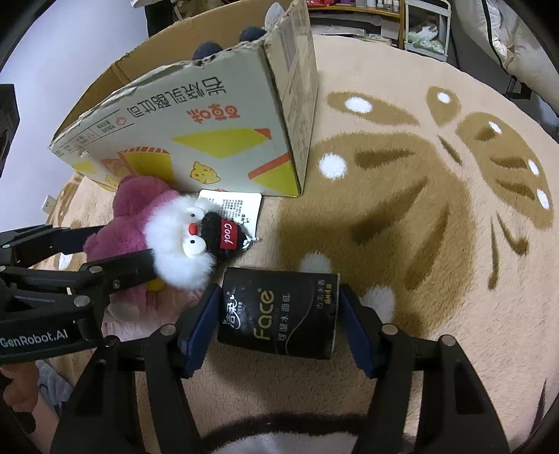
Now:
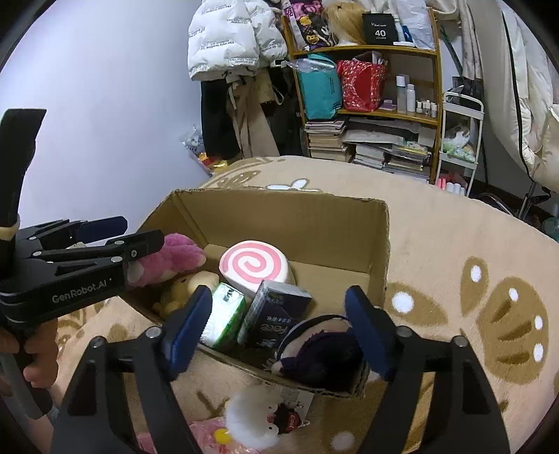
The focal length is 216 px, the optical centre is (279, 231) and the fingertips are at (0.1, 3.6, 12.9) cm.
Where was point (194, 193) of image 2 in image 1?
[130, 54]
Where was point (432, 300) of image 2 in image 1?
[394, 106]
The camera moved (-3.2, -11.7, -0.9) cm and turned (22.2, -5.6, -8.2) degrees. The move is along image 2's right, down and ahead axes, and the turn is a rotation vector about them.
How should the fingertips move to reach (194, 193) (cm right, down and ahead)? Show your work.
Match in image 1: (130, 54)
Lens distortion: too large to triangulate
Depth ≈ 23.7 cm
Right of the camera ≈ -9.9 cm
Down from the camera ≈ -4.5 cm
Offset = (right, down, depth) - fingertips = (-9.9, -4.5, 23.7) - (0.1, 3.6, 12.9) = (-10.0, -8.1, 10.8) cm
Between the fingers? no
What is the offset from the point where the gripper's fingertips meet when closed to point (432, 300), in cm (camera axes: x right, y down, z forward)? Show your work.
Match in image 1: (394, 106)
Lens distortion: too large to triangulate
Depth ≈ 19.4 cm
Right of the camera ≈ 17.7 cm
Down from the camera ≈ 7.9 cm
Offset = (right, down, depth) - fingertips = (17.7, 7.9, 19.4) - (0.1, 3.6, 12.9) = (17.6, 4.3, 6.5) cm
Between the fingers? no
